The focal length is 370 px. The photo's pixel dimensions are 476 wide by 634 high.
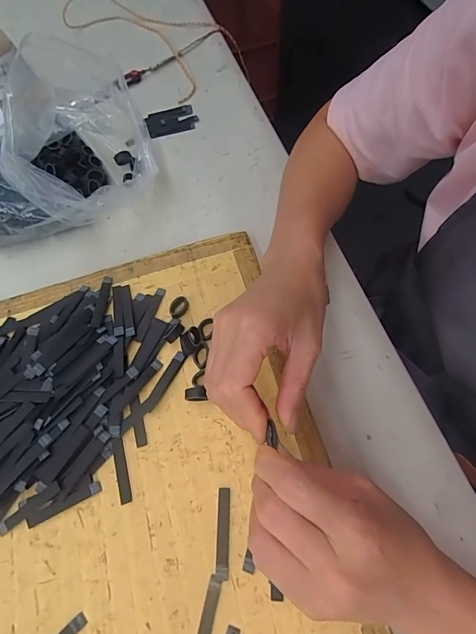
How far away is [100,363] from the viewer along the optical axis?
0.333m

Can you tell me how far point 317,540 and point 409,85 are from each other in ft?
1.078

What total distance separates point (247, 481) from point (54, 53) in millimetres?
435

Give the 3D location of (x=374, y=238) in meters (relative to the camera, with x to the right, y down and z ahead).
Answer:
(0.194, -0.111, 0.518)

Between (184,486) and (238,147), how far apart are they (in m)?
0.393

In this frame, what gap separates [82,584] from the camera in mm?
275

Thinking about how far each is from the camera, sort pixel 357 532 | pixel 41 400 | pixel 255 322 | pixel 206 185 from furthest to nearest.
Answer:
pixel 206 185
pixel 41 400
pixel 255 322
pixel 357 532

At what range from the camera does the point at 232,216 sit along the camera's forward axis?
0.420 m

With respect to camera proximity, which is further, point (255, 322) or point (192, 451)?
point (192, 451)

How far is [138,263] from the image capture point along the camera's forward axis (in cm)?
38.7

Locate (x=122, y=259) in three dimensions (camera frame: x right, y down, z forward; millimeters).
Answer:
(-132, -65, 416)

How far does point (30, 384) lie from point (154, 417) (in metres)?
0.116

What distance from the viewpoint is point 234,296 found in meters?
0.364

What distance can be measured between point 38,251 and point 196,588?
0.373 metres

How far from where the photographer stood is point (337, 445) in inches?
12.22

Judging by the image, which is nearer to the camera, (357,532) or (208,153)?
(357,532)

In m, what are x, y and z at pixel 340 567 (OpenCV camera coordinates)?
(0.052, 0.127, 0.185)

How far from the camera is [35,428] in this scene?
0.310 meters

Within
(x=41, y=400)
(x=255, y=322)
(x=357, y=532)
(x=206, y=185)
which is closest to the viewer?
(x=357, y=532)

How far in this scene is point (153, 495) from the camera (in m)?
0.295

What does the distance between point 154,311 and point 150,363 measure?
55 mm

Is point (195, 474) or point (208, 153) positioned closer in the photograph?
point (195, 474)

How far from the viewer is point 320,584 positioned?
187 mm
